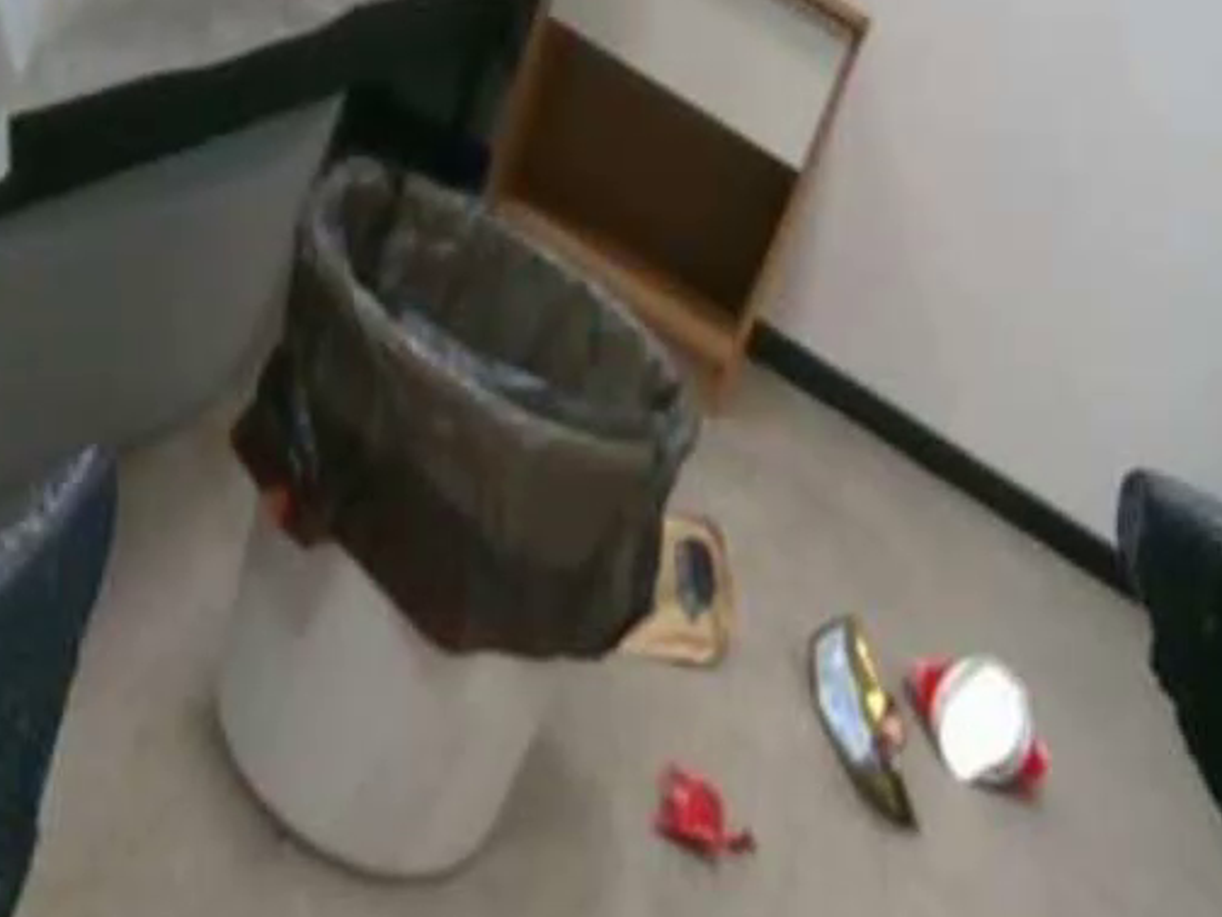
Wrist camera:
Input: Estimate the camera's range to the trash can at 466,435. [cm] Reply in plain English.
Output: The trash can at 466,435 lies at roughly 59.4 cm from the camera.
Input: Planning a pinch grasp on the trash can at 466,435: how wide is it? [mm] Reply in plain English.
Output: The width of the trash can at 466,435 is 232 mm.
